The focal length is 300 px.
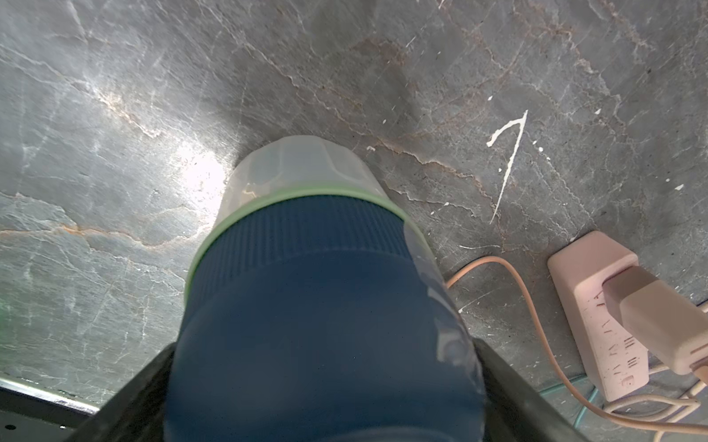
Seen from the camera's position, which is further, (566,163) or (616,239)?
(616,239)

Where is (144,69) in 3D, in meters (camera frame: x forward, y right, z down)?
(0.108, -0.085, -0.057)

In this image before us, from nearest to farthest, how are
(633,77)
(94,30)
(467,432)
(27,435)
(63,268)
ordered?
(467,432), (94,30), (63,268), (633,77), (27,435)

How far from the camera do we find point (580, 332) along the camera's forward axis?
27.8cm

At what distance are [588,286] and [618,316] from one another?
2.8cm

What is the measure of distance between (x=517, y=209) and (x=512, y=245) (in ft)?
0.100

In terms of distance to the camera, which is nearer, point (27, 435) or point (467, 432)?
point (467, 432)

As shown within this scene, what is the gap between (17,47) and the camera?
9.4cm

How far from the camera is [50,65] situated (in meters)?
0.099

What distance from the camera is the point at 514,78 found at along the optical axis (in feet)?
0.501

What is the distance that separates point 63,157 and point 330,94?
0.122 metres

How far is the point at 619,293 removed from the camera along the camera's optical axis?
0.213m

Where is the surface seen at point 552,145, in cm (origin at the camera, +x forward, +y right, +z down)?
(18.3, 11.4, -4.2)

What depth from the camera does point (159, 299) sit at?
0.566ft

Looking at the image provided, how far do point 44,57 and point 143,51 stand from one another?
3.6 cm

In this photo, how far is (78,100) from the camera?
0.353ft

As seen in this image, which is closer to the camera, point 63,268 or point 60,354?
point 63,268

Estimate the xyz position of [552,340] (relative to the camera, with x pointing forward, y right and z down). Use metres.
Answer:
(0.315, 0.186, 0.104)

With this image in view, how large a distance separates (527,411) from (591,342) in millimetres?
244

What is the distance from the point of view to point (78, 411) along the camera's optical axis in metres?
0.207

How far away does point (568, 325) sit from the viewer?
30.7cm

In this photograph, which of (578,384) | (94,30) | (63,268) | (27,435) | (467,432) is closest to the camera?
(467,432)

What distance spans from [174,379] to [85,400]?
0.700 feet
